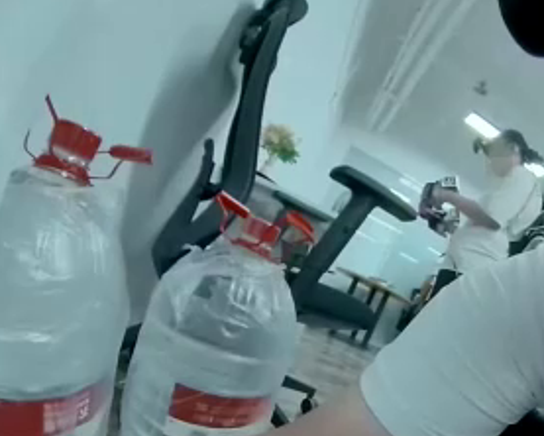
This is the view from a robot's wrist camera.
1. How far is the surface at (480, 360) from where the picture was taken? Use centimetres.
Somewhere near 15.3 cm.
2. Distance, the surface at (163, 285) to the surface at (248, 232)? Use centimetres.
It's about 15.4 cm.
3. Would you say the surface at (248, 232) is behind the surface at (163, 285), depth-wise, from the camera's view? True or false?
True.
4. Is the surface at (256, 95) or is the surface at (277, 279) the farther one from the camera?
The surface at (256, 95) is the more distant one.
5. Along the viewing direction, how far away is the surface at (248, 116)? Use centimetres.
Around 71.0 cm.
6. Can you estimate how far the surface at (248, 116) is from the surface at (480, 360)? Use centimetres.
Looks like 67.0 cm.
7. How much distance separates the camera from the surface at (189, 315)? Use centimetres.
41.1 cm or so.
